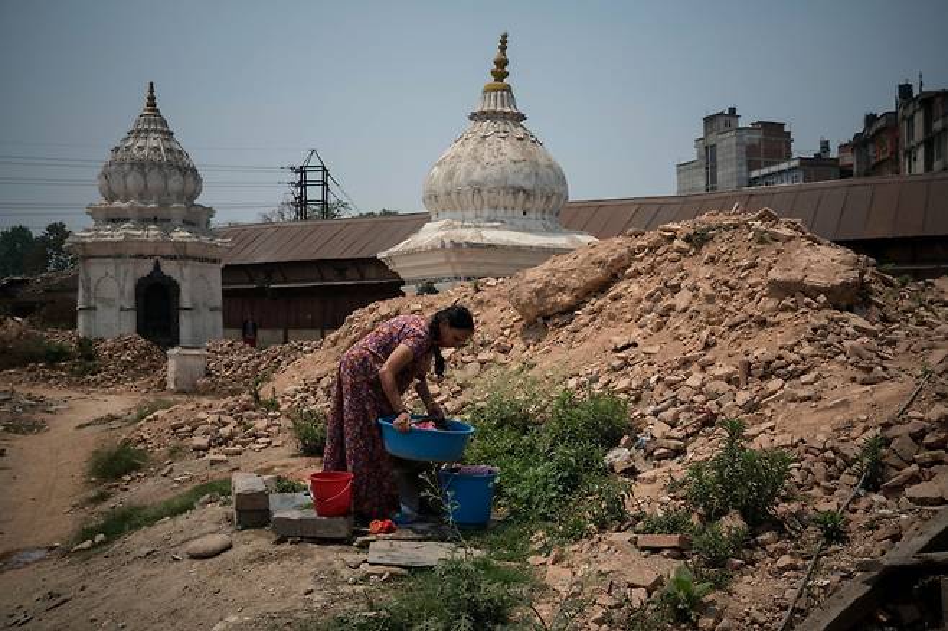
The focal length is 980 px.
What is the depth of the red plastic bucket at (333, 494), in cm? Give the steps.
Endpoints: (331, 471), (331, 517)
Physical size ≈ 30.2 cm
Size in pixels = 517 - 471 = 46 px
Distance = focal length * physical size / size in pixels = 980 * 30.2 / 46 = 643.4 cm
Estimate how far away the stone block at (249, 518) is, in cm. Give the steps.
Endpoints: (233, 520), (269, 518)
Physical size ≈ 25.2 cm
Size in pixels = sqrt((269 - 233)^2 + (520 - 518)^2) = 36 px
Distance = focal length * physical size / size in pixels = 980 * 25.2 / 36 = 686.0 cm
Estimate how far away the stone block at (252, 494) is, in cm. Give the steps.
Endpoints: (249, 473), (249, 511)
Physical size ≈ 26.9 cm
Size in pixels = 511 - 473 = 38 px
Distance = focal length * physical size / size in pixels = 980 * 26.9 / 38 = 693.7 cm
